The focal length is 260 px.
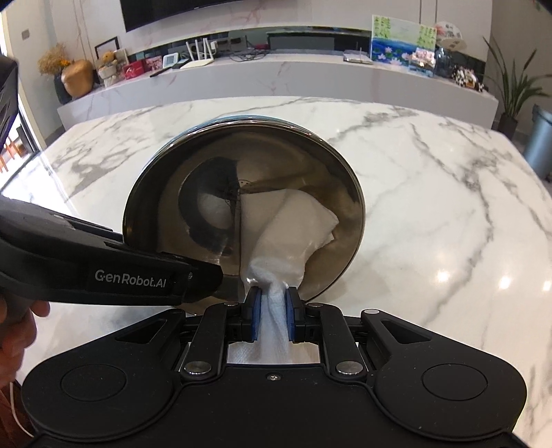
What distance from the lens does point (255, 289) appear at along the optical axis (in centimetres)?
12.7

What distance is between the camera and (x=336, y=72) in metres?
1.12

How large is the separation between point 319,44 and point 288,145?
161.9 centimetres

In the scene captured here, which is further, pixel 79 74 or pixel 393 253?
pixel 79 74

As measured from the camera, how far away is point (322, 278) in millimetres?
143

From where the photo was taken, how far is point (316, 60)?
1.14 metres

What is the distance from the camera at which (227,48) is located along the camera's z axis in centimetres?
132.5

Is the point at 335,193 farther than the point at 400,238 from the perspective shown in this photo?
No

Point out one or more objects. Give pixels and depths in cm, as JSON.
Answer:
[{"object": "bunched white paper towel", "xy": [293, 220], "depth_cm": 12.9}, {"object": "long marble counter", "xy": [311, 72], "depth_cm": 115.3}, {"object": "white marble table", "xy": [449, 206], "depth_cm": 23.2}]

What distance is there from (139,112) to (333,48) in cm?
132.4

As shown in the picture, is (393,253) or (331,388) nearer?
(331,388)

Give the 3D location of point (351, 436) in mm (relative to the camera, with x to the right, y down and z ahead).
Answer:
(14, 39, 36)

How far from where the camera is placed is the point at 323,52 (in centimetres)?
127.1

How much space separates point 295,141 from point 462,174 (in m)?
0.29

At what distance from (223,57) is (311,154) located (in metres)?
1.65

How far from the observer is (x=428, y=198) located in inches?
9.52

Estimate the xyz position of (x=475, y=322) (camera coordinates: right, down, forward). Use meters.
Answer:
(0.158, 0.071, 0.148)

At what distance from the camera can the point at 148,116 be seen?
46.6 centimetres
